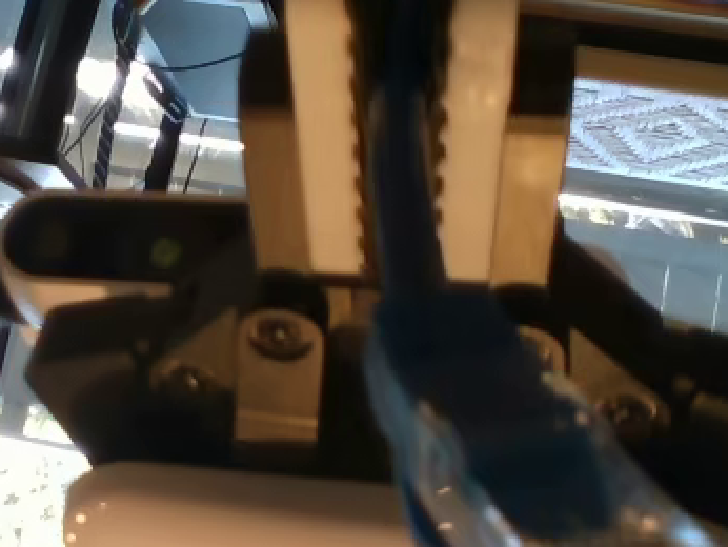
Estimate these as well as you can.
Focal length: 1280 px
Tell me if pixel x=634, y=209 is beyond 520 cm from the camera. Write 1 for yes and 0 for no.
0
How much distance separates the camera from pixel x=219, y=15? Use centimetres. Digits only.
172.0
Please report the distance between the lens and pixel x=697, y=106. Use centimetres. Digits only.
199.8
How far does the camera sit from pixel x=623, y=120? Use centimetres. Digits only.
208.4
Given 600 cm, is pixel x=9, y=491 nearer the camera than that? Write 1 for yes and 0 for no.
1
